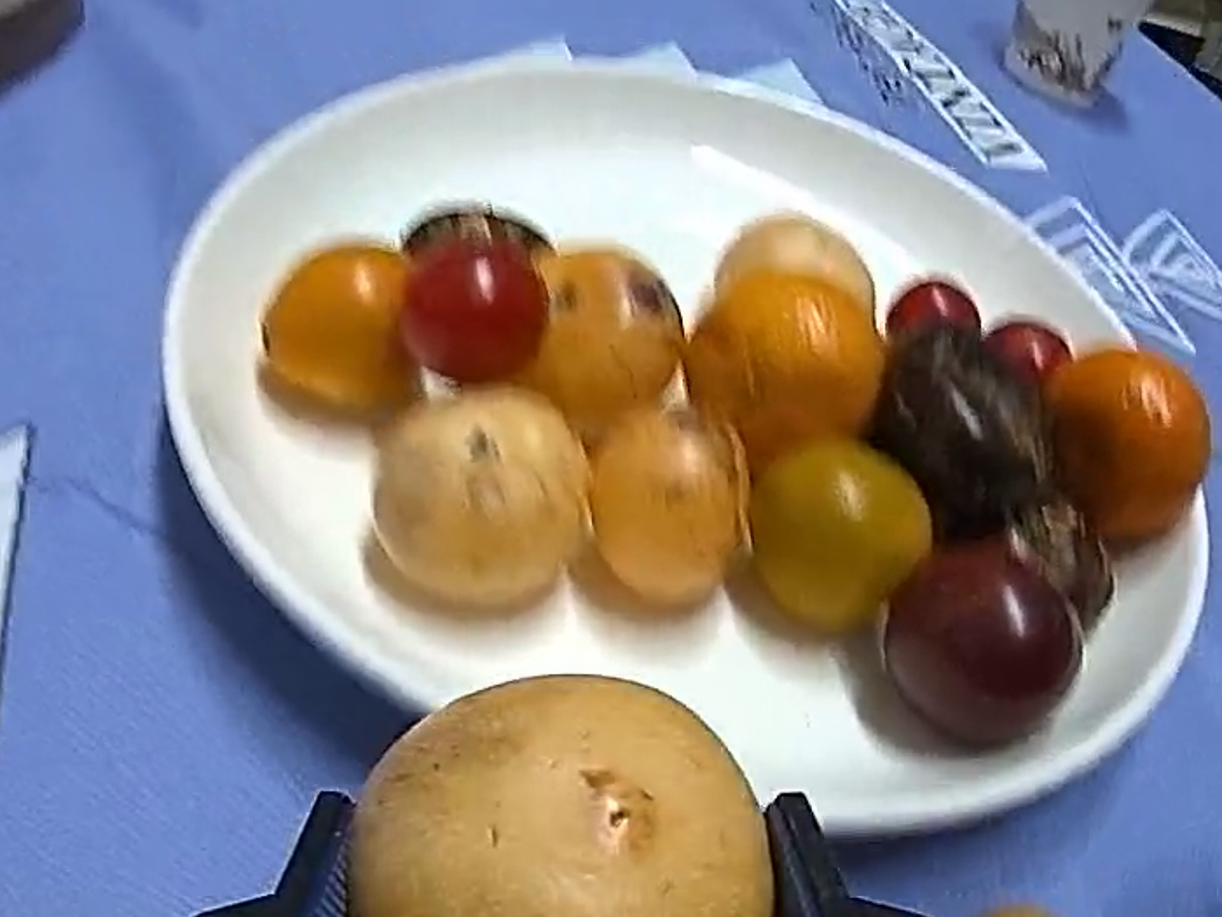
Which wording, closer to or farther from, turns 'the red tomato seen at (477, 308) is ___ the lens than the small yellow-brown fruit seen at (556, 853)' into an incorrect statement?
closer to
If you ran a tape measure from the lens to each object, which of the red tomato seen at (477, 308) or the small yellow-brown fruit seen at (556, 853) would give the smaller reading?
the small yellow-brown fruit
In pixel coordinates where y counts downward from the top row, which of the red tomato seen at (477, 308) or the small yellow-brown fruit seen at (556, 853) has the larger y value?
the small yellow-brown fruit
